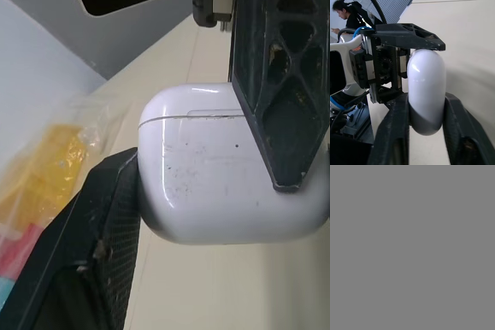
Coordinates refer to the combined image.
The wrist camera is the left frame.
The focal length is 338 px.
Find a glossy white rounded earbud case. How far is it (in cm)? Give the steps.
Pixel: (206, 171)
Opposite edges: (232, 89), (237, 243)
Span in the image = √((237 - 232)² + (243 - 89)²) = 154 px
Physical span ≈ 4.0 cm
Depth = focal length × physical span / span in the image = 338 × 4.0 / 154 = 8.8 cm
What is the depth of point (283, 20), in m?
0.080
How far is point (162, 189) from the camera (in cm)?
8.3
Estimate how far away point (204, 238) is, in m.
0.083
